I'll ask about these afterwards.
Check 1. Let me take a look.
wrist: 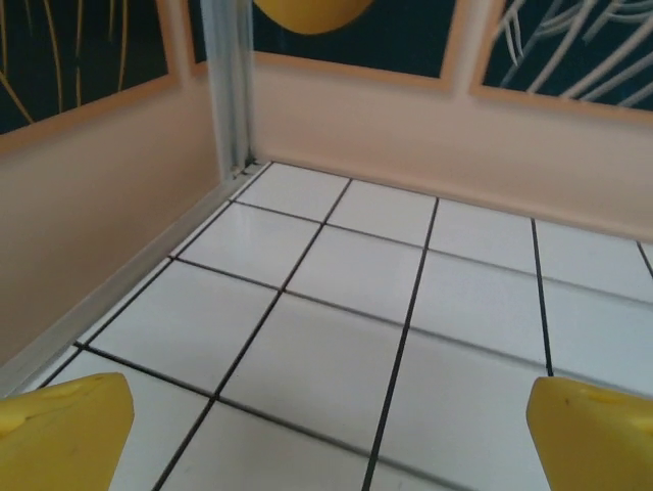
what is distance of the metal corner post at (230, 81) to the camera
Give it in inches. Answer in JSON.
{"answer_in": 18.5}
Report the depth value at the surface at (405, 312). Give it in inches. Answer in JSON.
{"answer_in": 12.1}
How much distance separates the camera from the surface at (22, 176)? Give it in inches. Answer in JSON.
{"answer_in": 10.9}
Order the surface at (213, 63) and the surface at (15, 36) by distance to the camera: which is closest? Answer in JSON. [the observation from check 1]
{"answer": "surface at (15, 36)"}
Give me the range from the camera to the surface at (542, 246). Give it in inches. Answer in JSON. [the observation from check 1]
{"answer_in": 15.1}
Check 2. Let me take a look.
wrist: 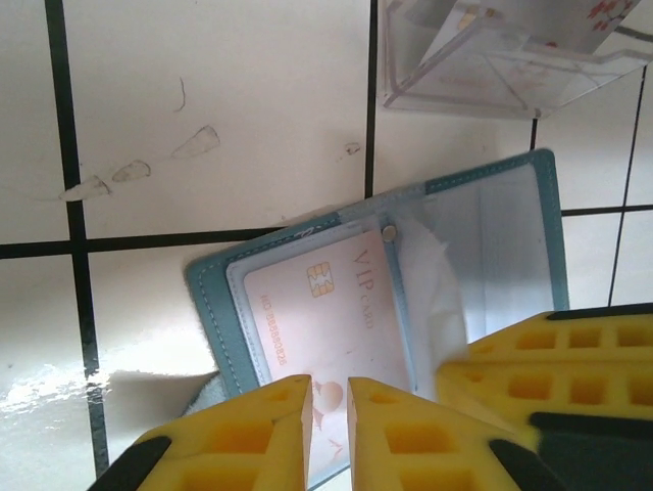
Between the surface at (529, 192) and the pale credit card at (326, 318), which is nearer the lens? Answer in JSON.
{"answer": "pale credit card at (326, 318)"}
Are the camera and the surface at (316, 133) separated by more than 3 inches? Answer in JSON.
{"answer": true}
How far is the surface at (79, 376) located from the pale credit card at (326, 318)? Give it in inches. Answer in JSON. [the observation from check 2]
{"answer_in": 3.2}
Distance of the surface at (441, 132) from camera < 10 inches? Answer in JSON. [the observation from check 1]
{"answer": false}
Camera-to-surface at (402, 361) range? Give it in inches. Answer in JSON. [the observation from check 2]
{"answer_in": 6.8}
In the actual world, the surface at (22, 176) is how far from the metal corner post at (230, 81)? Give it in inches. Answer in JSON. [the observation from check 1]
{"answer_in": 10.3}
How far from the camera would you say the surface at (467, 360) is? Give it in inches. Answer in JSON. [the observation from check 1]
{"answer_in": 10.8}
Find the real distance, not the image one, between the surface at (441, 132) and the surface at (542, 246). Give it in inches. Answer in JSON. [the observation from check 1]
{"answer_in": 6.4}
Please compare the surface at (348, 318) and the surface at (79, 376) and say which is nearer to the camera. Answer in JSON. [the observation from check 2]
{"answer": "surface at (79, 376)"}
